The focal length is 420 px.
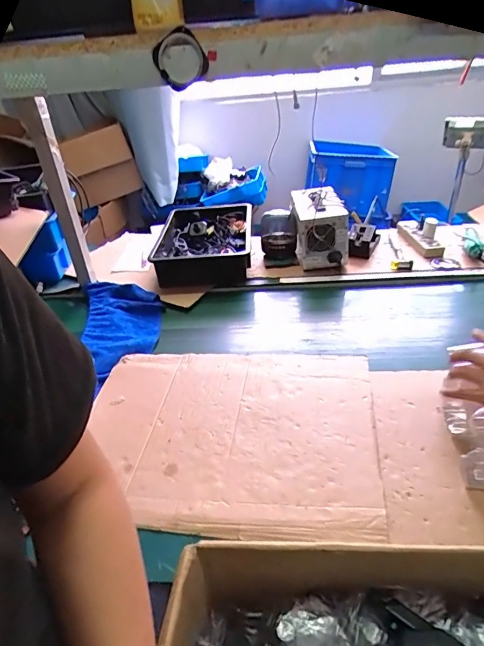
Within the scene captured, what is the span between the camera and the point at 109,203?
6.588 ft

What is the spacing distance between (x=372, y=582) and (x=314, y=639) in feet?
0.284

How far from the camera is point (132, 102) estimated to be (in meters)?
1.757

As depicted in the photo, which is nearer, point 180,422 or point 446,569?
point 446,569

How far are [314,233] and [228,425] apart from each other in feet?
1.606

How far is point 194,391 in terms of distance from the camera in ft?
2.632

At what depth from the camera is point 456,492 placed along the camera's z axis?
0.589 m

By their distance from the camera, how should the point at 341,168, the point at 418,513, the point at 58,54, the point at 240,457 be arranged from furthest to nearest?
the point at 341,168
the point at 240,457
the point at 418,513
the point at 58,54

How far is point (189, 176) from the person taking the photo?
2163 mm

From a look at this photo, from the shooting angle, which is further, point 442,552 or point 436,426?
point 436,426

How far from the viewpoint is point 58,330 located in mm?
310

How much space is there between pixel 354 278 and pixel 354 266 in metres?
0.038

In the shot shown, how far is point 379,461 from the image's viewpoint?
0.645m

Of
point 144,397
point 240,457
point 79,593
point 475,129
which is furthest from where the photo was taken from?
point 475,129

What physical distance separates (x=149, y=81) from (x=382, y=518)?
24.27 inches

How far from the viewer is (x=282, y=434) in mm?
705

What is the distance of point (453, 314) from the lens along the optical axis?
2.998 ft

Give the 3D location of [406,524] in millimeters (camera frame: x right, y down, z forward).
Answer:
(221, 270, 568)

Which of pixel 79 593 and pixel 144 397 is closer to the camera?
pixel 79 593

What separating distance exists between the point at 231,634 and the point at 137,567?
0.219 meters

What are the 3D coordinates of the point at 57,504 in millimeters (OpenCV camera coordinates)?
(-136, 134, 312)

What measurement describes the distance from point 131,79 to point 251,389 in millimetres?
529

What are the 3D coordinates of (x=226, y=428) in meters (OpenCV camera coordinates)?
(-0.026, 0.181, 0.724)
